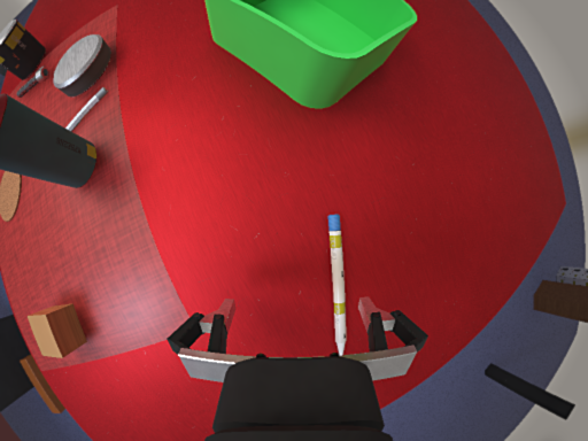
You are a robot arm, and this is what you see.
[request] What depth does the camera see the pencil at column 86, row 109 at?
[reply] 16.6 cm.
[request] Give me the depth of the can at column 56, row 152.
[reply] 11.2 cm.
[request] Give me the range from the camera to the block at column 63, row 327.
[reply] 13.6 cm.
